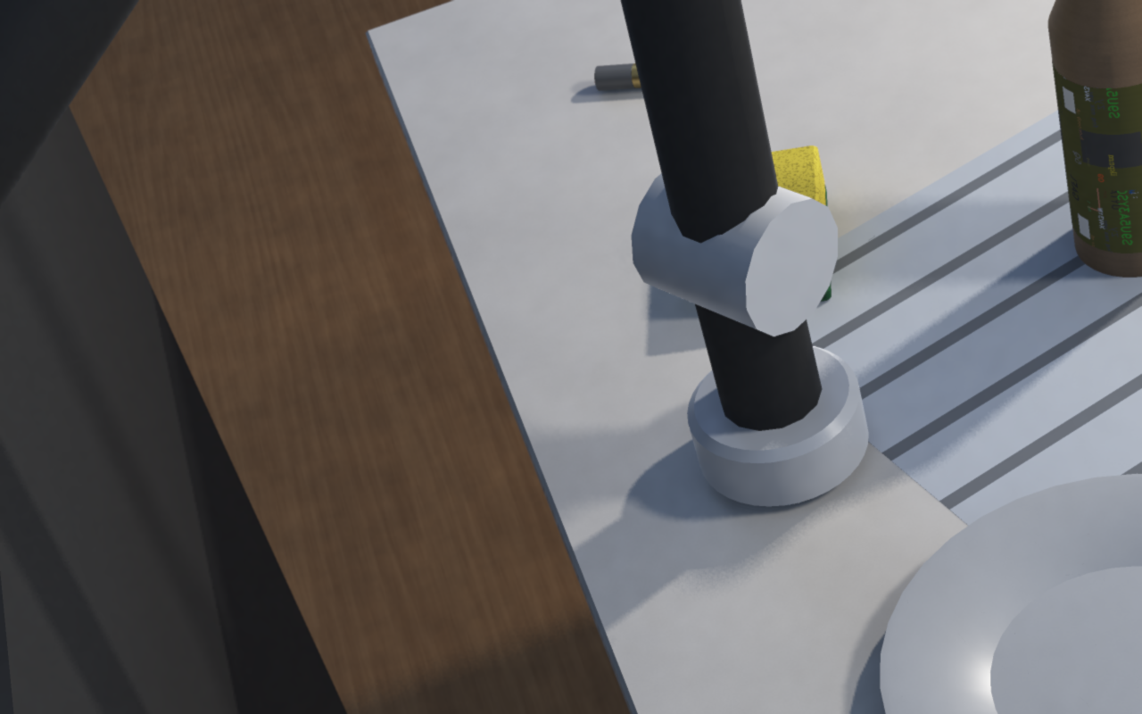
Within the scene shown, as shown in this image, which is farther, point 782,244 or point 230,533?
point 230,533

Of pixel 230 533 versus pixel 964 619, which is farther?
pixel 230 533

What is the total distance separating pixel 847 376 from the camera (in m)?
1.032

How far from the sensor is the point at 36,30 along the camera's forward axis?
0.705 meters

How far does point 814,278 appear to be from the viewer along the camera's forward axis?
38.28 inches

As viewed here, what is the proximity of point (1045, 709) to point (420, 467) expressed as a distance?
4.329ft

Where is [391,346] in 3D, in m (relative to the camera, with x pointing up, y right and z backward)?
(0.010, -0.182, -2.333)

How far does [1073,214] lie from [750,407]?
0.201 m

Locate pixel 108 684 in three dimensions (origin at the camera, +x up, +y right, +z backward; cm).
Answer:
(-12.6, -17.8, -88.3)

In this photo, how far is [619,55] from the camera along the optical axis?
1.339m

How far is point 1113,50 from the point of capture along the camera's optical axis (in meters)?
1.007

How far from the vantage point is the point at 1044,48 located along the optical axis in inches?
49.02

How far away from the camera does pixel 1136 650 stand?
917 mm

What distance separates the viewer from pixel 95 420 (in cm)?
108.3

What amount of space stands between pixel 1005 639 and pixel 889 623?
0.155 ft

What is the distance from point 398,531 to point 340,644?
13.9 centimetres

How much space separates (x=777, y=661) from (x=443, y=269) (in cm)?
148.0

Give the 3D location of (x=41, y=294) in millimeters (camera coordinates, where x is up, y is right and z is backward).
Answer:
(29, -244, -1059)

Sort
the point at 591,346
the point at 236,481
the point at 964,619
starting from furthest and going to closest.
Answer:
the point at 236,481
the point at 591,346
the point at 964,619

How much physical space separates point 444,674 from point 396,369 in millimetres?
424

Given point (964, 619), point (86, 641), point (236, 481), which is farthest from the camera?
point (236, 481)

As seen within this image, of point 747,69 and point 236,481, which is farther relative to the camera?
point 236,481

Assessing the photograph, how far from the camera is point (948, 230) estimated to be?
114.8 cm
